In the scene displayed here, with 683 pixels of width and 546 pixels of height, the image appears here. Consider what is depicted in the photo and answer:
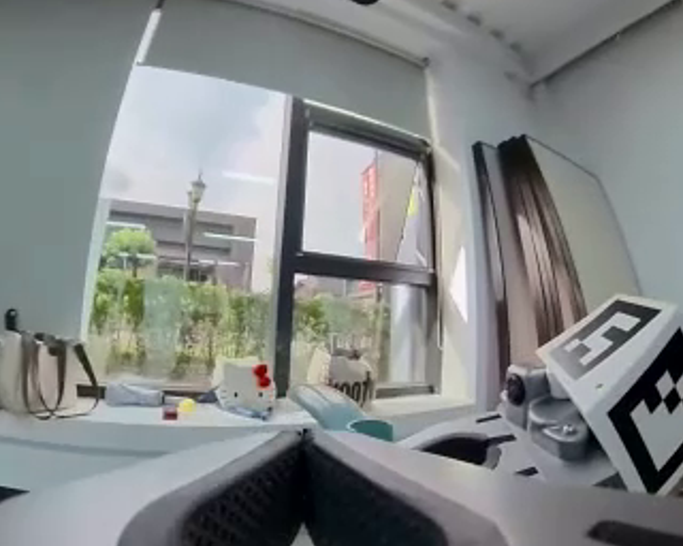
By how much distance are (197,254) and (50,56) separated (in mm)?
1298

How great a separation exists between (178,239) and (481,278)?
1.684 meters

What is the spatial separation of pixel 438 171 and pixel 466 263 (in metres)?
0.687

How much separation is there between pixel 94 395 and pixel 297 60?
2.072 meters

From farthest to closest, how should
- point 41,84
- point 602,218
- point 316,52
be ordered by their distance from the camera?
point 602,218 > point 316,52 > point 41,84

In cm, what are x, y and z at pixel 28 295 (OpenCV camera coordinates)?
(-126.6, 9.1, 96.6)

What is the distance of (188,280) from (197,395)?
52.1 centimetres

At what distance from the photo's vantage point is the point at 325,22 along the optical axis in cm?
189.8

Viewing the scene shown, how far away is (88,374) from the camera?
3.216 ft

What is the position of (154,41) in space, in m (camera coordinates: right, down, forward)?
(-0.964, -1.253, 1.332)

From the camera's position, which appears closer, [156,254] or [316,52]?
[156,254]

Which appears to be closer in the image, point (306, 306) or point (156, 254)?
point (156, 254)

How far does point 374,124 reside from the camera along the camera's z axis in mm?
2007

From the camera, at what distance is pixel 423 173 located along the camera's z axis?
214.3 cm

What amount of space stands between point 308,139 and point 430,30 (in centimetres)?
146.8

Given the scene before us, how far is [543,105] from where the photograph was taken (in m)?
2.759

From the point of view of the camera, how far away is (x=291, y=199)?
1648mm

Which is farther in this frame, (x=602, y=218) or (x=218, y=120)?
(x=602, y=218)

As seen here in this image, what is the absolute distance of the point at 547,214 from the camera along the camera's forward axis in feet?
6.258

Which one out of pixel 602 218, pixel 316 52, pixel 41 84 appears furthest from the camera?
pixel 602 218

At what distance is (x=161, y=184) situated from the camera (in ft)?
4.376

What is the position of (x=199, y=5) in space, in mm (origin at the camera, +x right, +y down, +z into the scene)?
(-799, -1605, 1474)

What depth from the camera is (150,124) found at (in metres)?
1.323
